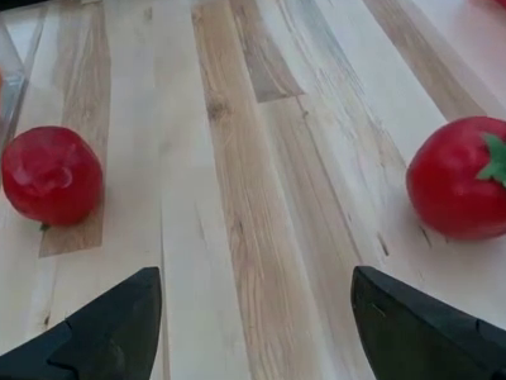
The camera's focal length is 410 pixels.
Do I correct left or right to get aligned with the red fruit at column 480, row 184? right
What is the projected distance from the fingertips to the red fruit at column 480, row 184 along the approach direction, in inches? 4.2 in
